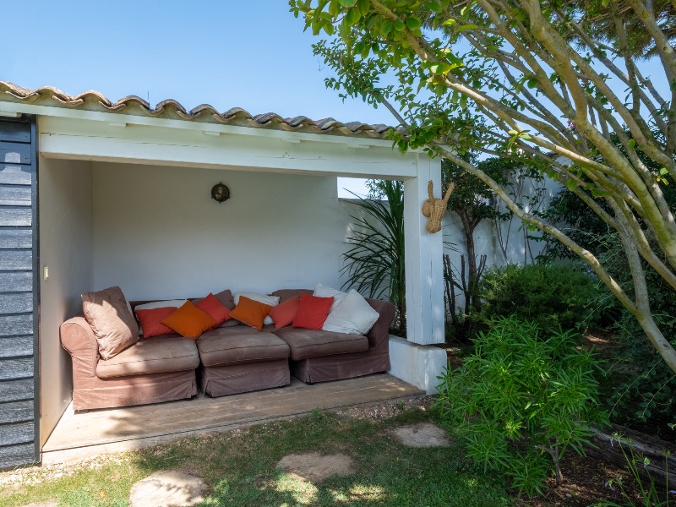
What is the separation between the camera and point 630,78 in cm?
261

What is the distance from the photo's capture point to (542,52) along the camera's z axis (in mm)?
2075

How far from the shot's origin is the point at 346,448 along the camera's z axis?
2.97 metres

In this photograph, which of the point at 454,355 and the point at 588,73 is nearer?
the point at 588,73

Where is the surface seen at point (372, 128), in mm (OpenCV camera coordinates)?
(276, -1015, 3617)

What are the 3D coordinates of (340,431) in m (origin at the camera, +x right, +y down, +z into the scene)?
(0.02, 1.29, 3.23)

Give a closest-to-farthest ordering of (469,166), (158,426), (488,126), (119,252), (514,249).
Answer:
1. (469,166)
2. (158,426)
3. (488,126)
4. (119,252)
5. (514,249)

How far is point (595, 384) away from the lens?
2223 millimetres

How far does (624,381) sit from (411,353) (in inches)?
72.7

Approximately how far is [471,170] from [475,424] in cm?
134

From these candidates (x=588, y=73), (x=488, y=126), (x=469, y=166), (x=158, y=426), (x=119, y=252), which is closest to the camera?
(x=588, y=73)

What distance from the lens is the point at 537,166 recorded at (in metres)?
2.17

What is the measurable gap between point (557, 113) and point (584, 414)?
2096 mm

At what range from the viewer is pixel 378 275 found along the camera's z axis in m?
5.18

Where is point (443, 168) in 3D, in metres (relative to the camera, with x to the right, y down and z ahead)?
(1.38, -1.11, 5.87)

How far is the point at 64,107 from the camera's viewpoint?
9.18 ft

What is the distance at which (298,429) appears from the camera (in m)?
3.24

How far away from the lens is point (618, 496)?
2322 millimetres

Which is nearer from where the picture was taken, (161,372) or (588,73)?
(588,73)

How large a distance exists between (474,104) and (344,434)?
2.78 meters

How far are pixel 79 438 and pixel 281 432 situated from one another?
4.41ft

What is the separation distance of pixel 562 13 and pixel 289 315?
347cm
